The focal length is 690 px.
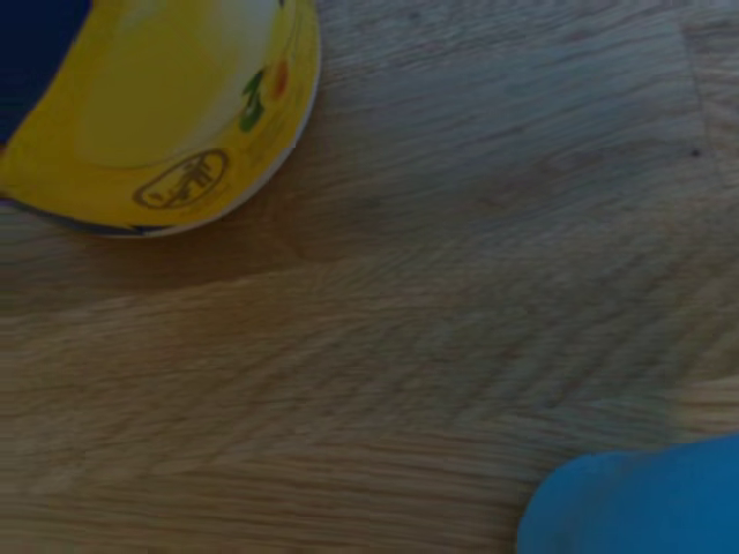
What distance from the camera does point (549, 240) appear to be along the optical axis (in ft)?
0.653

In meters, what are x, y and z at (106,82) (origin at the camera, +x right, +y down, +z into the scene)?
(-0.044, -0.032, 0.114)

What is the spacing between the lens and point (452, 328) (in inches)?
7.76

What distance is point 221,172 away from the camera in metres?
0.168

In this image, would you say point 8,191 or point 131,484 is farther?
point 131,484

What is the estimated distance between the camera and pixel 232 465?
19.5cm

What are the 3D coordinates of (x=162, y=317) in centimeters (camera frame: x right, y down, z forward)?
(-6.2, 1.1, 19.9)

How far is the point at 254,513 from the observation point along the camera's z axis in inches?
7.61

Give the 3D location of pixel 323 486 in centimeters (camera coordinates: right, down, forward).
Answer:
(-1.5, 5.7, 19.3)

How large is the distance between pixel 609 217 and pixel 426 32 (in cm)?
7.6

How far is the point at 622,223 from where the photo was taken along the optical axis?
7.83 inches

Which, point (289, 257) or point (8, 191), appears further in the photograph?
point (289, 257)

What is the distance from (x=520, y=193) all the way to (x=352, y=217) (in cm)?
4.9

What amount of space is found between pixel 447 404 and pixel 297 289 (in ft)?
0.177

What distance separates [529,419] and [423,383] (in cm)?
3.1

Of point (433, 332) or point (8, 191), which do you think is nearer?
point (8, 191)

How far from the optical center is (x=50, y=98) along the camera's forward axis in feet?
0.355

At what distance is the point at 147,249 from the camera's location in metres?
0.202

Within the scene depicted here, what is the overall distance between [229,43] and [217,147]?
0.029 m

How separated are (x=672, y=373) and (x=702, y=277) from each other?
0.028 meters

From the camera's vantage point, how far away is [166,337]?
199 mm
